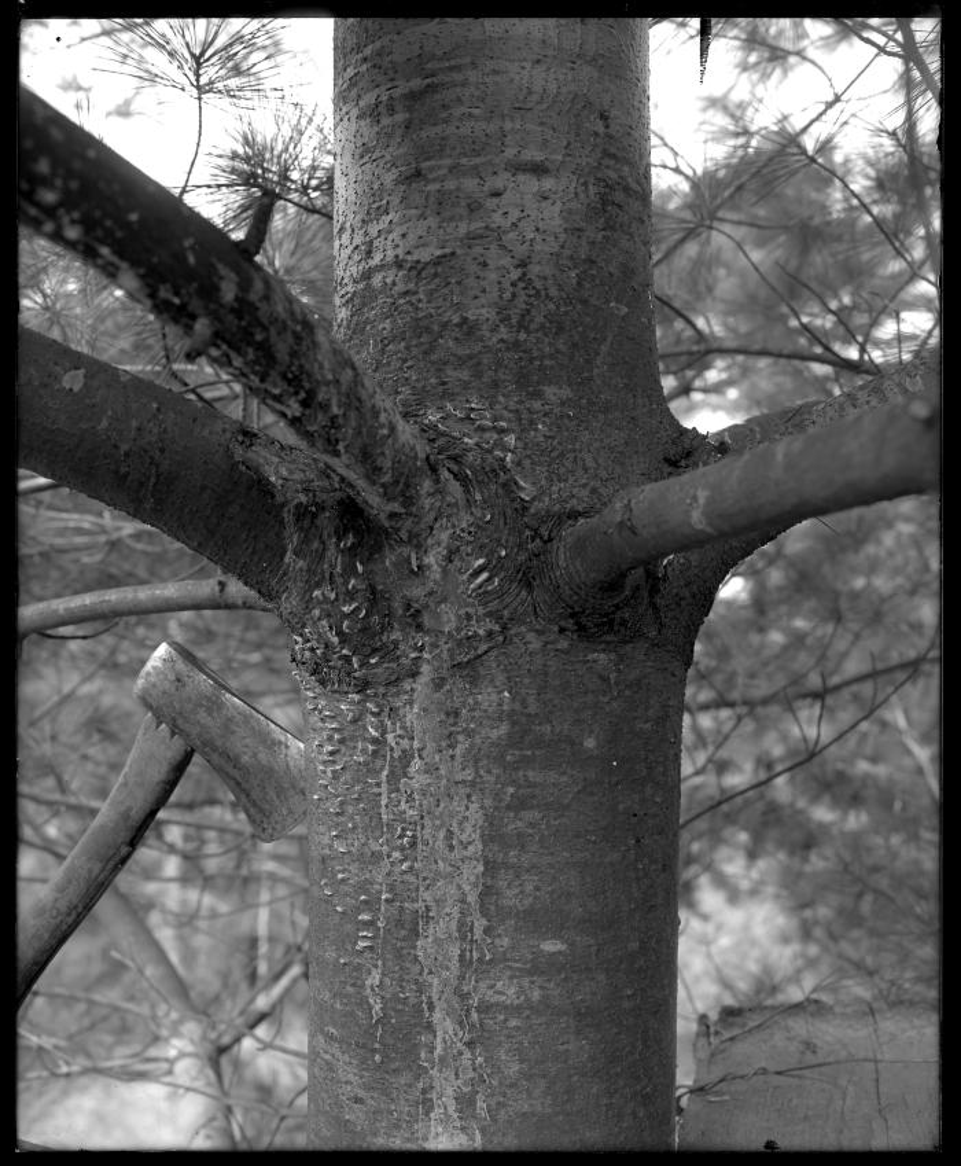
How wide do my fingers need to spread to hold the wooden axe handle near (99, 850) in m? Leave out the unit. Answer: 0.04
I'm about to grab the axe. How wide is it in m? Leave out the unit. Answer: 0.15
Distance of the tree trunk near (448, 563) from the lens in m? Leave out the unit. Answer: 1.09
